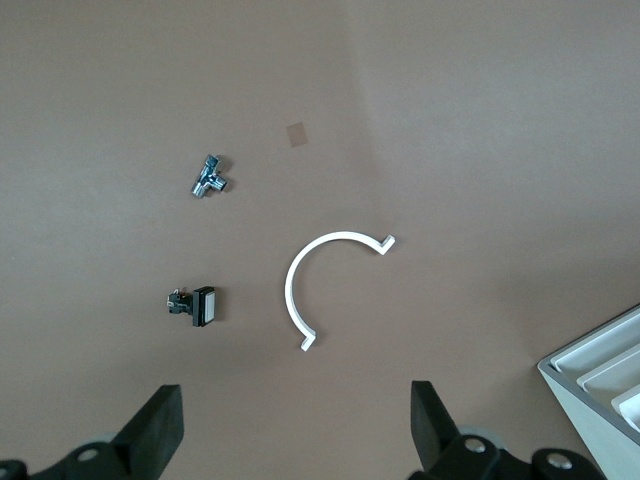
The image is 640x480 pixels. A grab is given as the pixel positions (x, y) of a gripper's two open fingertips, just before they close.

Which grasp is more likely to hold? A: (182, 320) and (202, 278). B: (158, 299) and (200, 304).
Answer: A

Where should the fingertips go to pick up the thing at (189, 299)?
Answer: [[192, 279], [192, 328]]

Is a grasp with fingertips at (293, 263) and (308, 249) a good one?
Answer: No

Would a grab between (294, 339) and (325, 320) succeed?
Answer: No

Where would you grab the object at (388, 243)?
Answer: [[292, 249], [309, 263]]

